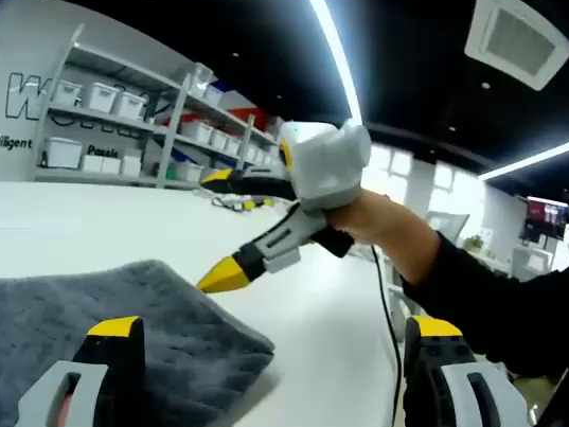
Let me know the depth of the spot at pixel 149,333. Tell me briefly.
Estimated at 13.0 cm.
Find out if the spot at pixel 93,253 is farther than 40 cm from the camera
Write 1 for yes and 0 for no.
0
From the camera, how far is the spot at pixel 304,67? Tell me briefly.
Somewhere near 290.3 cm.
What depth would a depth sensor at the camera report for the spot at pixel 352,309? Answer in a sentence.
It's about 31.3 cm away.
How far back from the lens is the spot at pixel 187,291? Tell me briefly.
18.4 cm from the camera.
Determine whether the spot at pixel 196,236 or the spot at pixel 350,357 is closer to the camera. Answer in a sentence.
The spot at pixel 350,357 is nearer the lens.
